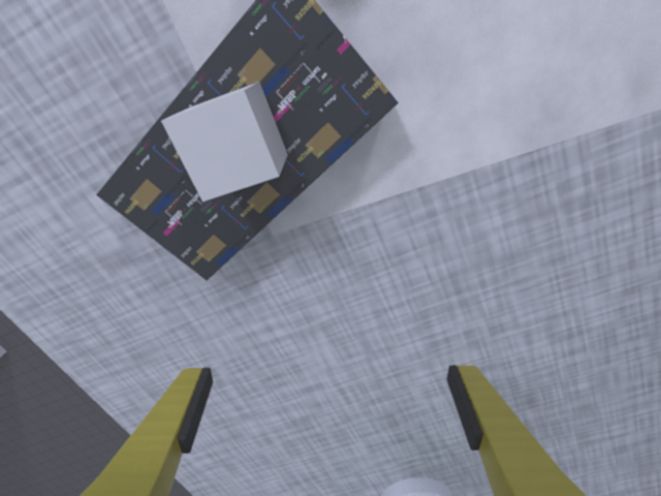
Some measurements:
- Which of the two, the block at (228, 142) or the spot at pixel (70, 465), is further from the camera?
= spot at pixel (70, 465)
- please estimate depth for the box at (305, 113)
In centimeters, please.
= 23.3
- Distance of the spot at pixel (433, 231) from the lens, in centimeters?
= 31.7
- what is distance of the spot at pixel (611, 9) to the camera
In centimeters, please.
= 24.4
